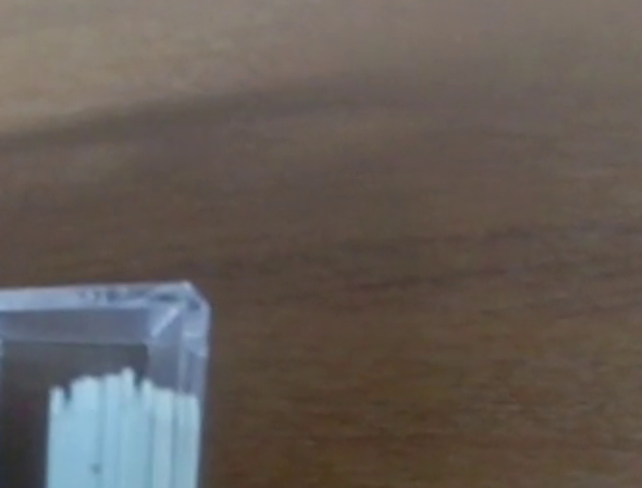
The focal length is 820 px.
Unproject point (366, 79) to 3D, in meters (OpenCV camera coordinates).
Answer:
(0.009, -0.033, 0.160)

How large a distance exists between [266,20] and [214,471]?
92 millimetres

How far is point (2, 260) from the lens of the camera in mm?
158

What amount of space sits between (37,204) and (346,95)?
6.6cm

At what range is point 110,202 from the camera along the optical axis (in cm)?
15.8

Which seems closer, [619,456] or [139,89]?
[619,456]

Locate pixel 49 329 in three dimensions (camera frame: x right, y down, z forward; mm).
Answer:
(-52, 15, 149)

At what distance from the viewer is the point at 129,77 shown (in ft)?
0.54

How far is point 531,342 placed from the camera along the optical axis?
147 mm

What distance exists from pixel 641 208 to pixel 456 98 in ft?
0.14

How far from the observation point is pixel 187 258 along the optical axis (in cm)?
15.5

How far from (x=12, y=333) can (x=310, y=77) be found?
0.254 ft

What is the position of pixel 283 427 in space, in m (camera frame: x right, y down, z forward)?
(-0.007, 0.033, 0.146)

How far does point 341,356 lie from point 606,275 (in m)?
0.05

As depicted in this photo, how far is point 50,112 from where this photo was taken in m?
0.16

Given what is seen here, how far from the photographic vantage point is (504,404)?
14.5 cm

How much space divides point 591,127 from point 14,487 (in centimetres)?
13.4

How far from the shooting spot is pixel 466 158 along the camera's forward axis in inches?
6.13

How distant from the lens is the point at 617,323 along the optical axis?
0.481ft
